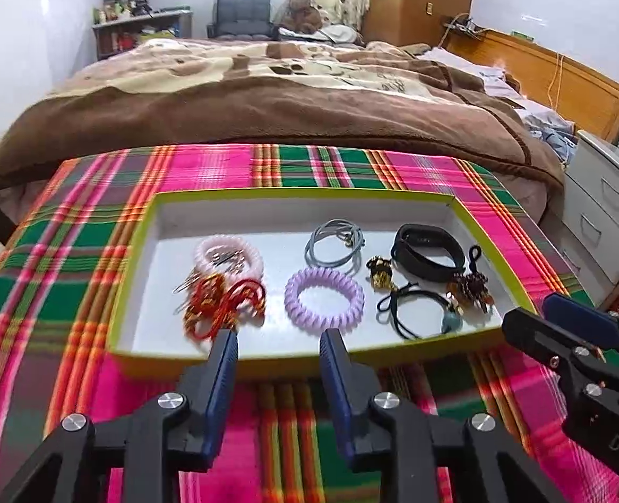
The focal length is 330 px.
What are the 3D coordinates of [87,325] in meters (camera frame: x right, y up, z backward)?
(-0.149, -0.050, -0.180)

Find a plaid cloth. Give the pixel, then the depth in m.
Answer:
(73, 254), 0.224 m

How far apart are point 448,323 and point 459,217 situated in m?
0.123

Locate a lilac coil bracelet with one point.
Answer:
(324,300)

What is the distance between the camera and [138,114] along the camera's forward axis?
589 mm

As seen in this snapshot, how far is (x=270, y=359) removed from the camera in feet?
0.507

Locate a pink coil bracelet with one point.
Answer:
(227, 254)

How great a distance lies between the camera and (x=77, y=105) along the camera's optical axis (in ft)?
1.846

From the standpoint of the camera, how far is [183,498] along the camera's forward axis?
0.386 feet

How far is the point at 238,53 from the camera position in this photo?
3.698ft

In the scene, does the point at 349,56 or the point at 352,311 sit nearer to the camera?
the point at 352,311

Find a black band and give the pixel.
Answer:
(426,249)

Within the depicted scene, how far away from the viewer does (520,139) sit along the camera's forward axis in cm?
80.9

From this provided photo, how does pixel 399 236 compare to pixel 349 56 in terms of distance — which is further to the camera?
pixel 349 56

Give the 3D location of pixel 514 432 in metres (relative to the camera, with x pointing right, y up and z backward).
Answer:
(0.137, -0.116, -0.158)

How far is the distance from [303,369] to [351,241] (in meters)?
0.129

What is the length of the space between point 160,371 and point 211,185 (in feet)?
0.698

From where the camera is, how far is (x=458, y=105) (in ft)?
2.971

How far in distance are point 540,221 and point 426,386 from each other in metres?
1.093

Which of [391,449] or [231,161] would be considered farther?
[231,161]

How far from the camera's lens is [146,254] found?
218 mm
